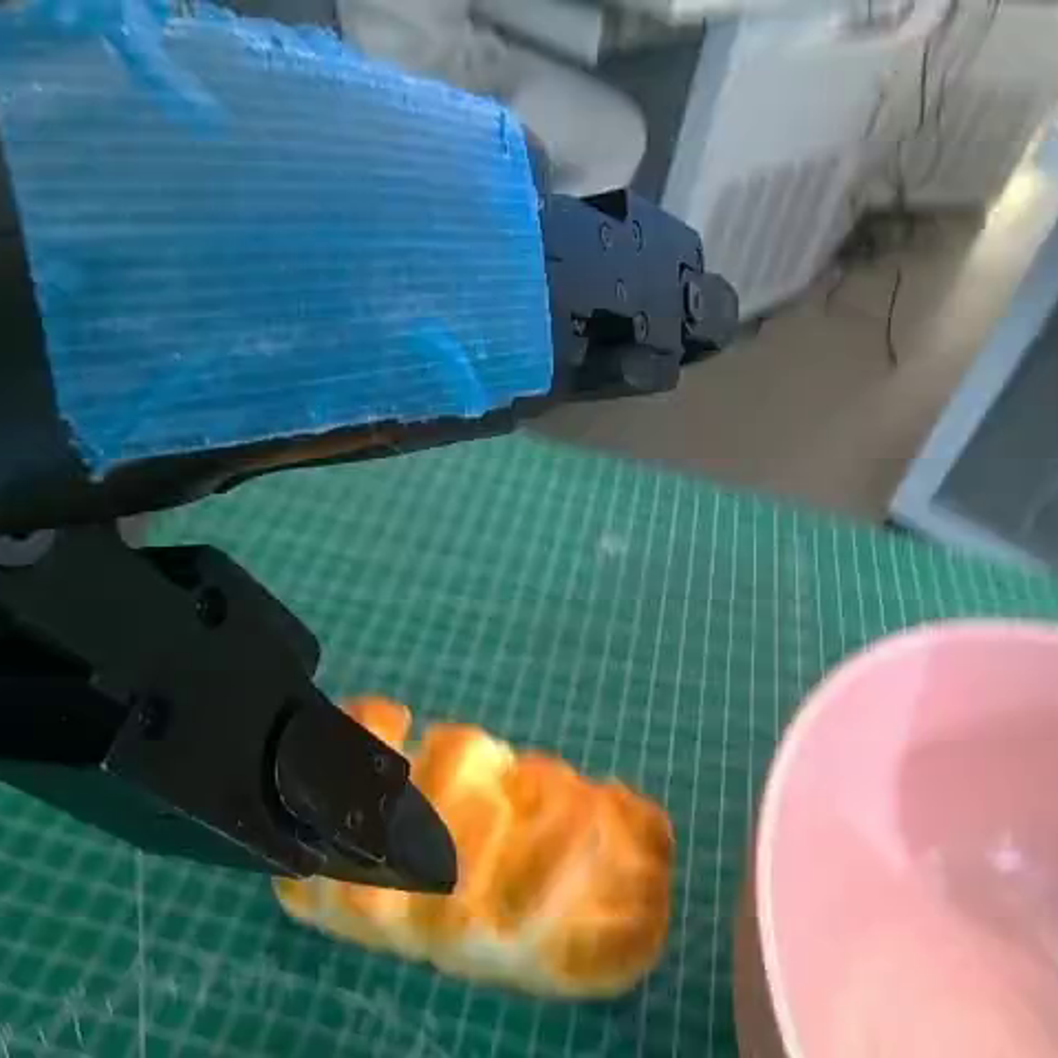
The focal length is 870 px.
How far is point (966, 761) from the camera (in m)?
0.238
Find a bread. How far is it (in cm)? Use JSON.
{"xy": [558, 904], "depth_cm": 20.2}
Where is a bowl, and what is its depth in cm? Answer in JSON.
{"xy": [1010, 860], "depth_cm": 24.6}
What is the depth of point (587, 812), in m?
0.216
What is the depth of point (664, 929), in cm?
21.3
